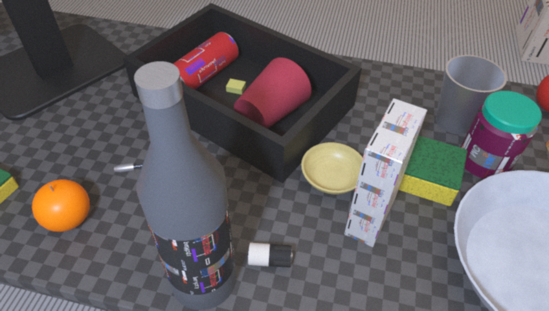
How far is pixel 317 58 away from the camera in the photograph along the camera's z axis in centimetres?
70.1

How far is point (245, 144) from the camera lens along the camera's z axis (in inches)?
24.44

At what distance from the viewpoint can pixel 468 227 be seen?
22.31 inches

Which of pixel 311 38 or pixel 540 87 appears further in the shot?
pixel 311 38

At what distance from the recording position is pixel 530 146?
26.62 inches

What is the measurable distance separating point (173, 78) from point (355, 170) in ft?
1.25

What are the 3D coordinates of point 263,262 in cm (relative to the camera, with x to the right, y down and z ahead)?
(-1.3, 12.5, 52.6)

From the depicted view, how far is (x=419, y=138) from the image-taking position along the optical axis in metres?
0.63

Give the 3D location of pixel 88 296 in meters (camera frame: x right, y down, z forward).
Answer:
(-0.212, 0.160, 0.514)

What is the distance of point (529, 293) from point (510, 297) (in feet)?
0.08

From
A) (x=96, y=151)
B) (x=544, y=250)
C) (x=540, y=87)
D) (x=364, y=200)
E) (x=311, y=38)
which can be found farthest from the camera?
(x=311, y=38)

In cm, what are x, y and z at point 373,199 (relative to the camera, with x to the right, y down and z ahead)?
(10.9, 4.9, 49.7)

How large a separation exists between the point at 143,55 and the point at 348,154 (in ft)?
1.14

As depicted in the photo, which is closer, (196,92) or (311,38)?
(196,92)

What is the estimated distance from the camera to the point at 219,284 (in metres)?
0.48

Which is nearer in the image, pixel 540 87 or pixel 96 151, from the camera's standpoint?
pixel 96 151

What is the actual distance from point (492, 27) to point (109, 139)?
6.557 ft

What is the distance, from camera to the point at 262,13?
216.6 cm

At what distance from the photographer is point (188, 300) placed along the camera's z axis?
49.1 centimetres

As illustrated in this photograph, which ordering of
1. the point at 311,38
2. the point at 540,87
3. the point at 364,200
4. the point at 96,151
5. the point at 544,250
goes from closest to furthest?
the point at 364,200 < the point at 544,250 < the point at 96,151 < the point at 540,87 < the point at 311,38

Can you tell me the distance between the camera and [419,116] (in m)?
0.48

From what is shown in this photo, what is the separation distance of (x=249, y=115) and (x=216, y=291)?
0.26 metres

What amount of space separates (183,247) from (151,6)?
2.03m
